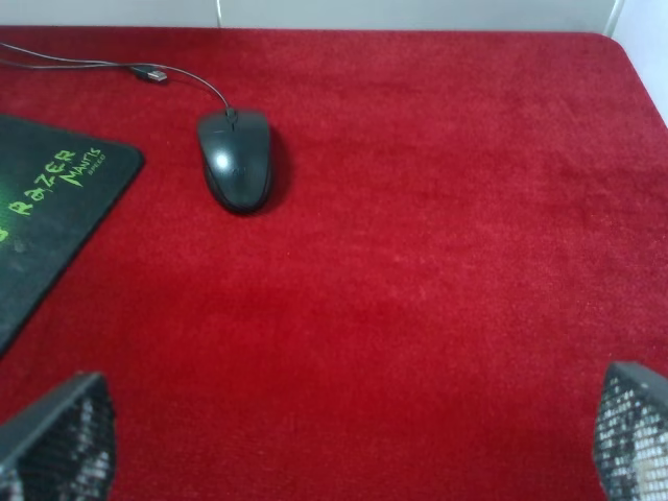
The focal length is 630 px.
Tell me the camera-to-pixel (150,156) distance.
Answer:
52.3 centimeters
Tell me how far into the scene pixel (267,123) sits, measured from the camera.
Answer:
50.4 centimeters
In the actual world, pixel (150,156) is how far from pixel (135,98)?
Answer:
8.1 centimeters
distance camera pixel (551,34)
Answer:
66.7 centimeters
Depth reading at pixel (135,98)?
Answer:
57.1 centimeters
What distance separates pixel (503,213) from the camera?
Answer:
49.3 centimeters
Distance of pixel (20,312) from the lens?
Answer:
42.0 centimeters
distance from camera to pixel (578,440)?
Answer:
37.5 centimeters
